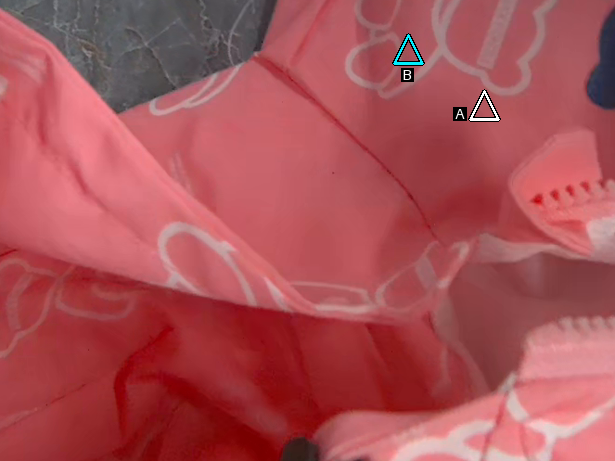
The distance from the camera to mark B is 198 millimeters.
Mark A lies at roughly 190 millimeters from the camera.
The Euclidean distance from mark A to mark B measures 30 millimeters.
